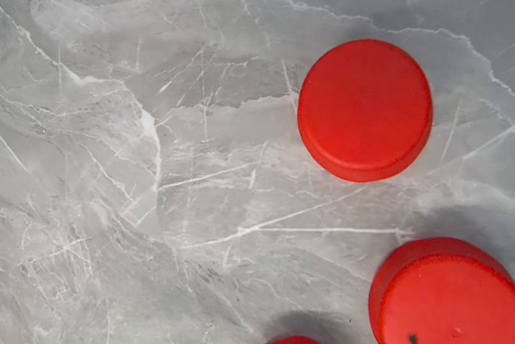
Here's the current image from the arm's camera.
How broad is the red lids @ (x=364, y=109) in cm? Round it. 7 centimetres.
